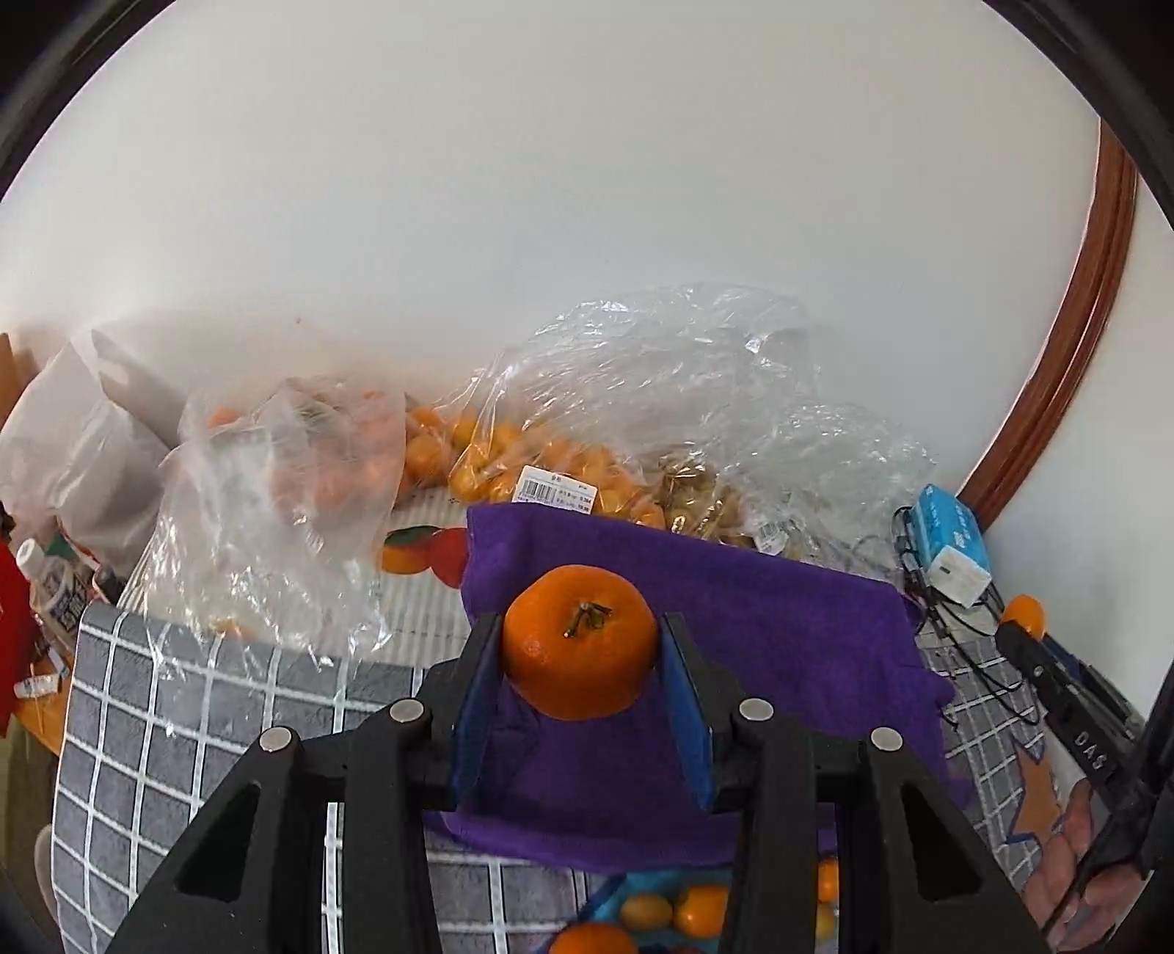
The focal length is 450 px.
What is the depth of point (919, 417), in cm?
42.1
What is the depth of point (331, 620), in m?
0.22
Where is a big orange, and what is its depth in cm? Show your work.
Position in the image: (580, 634)
Opposite edges: (502, 639), (656, 647)
Apparent size = √((656 - 502)² + (647 - 639)²) = 154 px
True size ≈ 3.7 cm
Depth = focal length × true size / apparent size = 450 × 3.7 / 154 = 10.8 cm
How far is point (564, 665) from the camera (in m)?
0.10
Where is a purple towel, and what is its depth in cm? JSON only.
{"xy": [593, 796], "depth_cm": 20.2}
